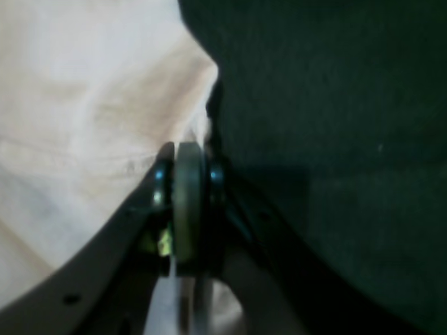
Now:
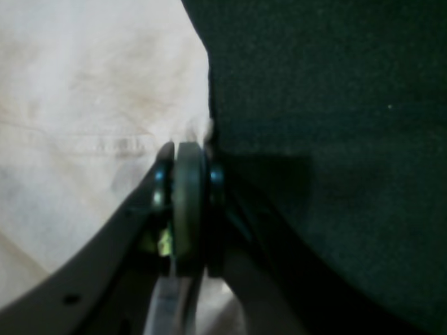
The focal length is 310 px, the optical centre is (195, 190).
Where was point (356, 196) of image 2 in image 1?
[352, 225]
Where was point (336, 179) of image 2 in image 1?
[333, 209]
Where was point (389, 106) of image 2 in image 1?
[380, 146]
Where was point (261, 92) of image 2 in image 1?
[266, 133]
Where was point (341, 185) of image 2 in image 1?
[338, 214]
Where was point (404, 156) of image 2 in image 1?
[394, 190]
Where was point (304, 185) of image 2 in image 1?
[305, 214]
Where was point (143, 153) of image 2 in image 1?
hidden
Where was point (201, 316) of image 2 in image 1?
[213, 330]
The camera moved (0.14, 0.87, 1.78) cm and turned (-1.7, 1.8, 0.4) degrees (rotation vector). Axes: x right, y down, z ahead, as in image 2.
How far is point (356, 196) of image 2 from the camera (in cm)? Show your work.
Same point in image 1: (352, 225)
Lens distortion: small
Corrected for the turn = (352, 225) rotated by (1.7, -1.8, -0.4) degrees = (340, 214)
Disparity in y = 214 - 196 = 18 px
Pixels from centre = 214 - 190 = 24 px
Depth = (focal length * move down - pixels from centre * move ahead) / disparity = (310 * 0.87 - 24 * 1.78) / 18 = (269.7 - 42.72) / 18 = 226.98 / 18 = 12.6 cm
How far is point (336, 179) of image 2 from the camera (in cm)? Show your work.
Same point in image 1: (333, 209)
Lens distortion: small
Corrected for the turn = (333, 209) rotated by (1.7, -1.8, -0.4) degrees = (321, 199)
Disparity in y = 199 - 179 = 20 px
Pixels from centre = 199 - 190 = 9 px
Depth = (focal length * move down - pixels from centre * move ahead) / disparity = (310 * 0.87 - 9 * 1.78) / 20 = (269.7 - 16.02) / 20 = 253.68 / 20 = 12.7 cm
